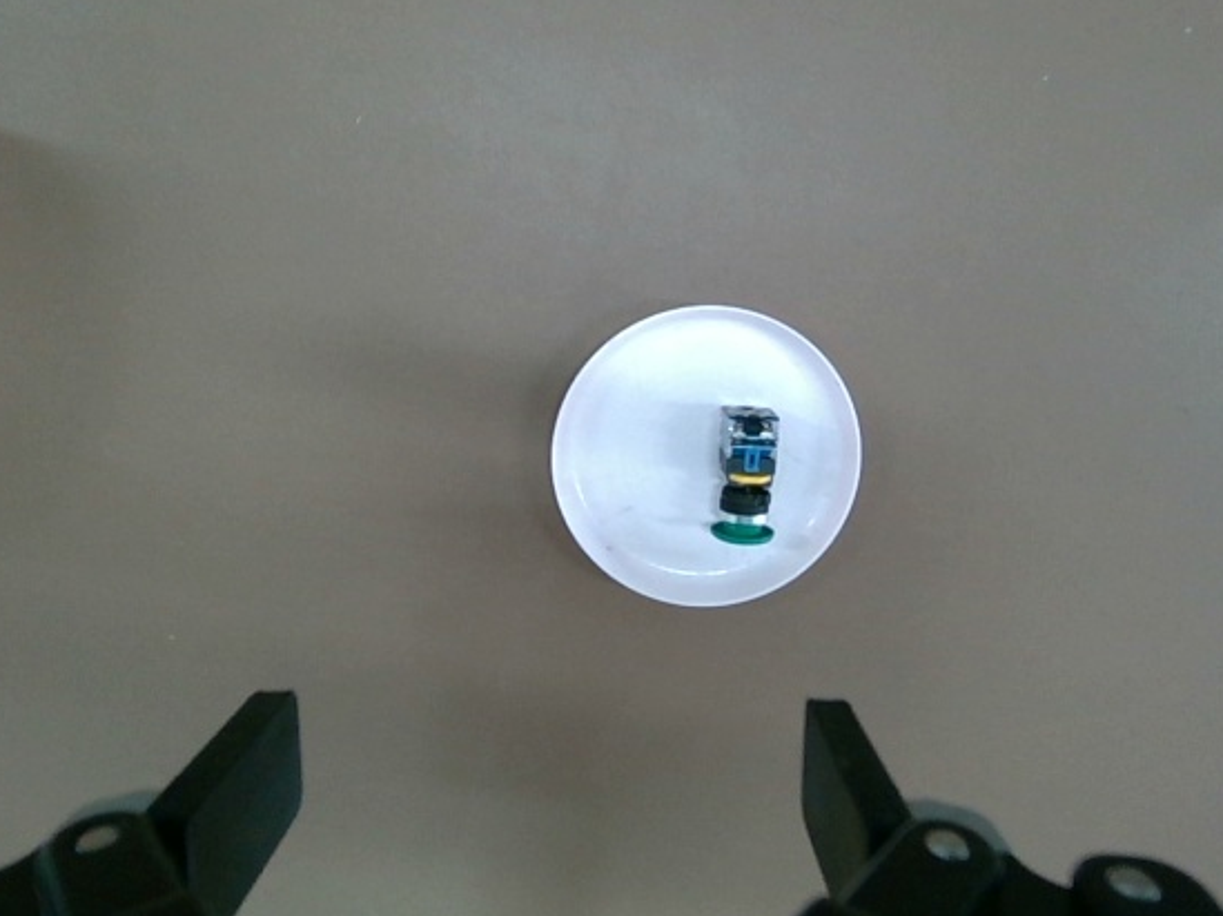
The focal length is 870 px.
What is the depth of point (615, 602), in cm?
55.4
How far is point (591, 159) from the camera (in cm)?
50.4
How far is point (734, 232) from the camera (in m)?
0.512
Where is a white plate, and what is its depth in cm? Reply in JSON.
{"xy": [638, 480], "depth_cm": 53.5}
